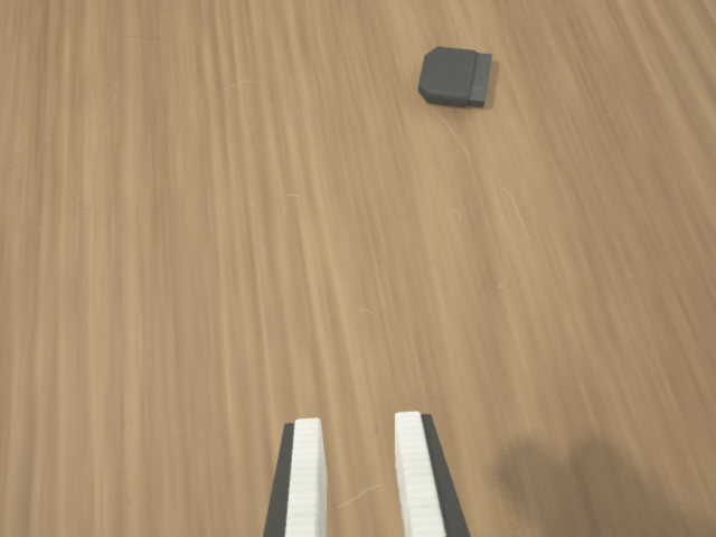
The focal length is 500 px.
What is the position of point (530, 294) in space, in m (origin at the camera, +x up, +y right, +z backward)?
(-0.012, 0.080, -0.230)

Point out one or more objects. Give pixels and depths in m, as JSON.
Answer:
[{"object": "plug", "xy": [454, 77], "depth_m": 0.261}]

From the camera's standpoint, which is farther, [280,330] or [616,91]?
[616,91]

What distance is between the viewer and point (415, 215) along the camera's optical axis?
24.9 cm

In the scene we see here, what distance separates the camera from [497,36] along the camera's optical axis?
281 millimetres

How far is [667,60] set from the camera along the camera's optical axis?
0.27m

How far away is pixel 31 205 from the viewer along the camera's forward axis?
0.27m

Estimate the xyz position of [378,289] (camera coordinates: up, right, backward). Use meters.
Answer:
(-0.010, 0.010, -0.237)

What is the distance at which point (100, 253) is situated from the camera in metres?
0.26

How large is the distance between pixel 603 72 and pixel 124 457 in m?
0.31

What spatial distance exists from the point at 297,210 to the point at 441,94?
0.10 m

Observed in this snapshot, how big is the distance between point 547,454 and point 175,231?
0.20 meters

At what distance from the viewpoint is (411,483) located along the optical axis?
0.10m

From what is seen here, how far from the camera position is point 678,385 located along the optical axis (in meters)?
0.21

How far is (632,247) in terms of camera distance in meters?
0.23

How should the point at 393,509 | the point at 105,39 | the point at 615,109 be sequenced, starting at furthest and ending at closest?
the point at 105,39
the point at 615,109
the point at 393,509

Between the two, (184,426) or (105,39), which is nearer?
(184,426)

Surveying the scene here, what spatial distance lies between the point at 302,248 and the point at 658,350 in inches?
6.63
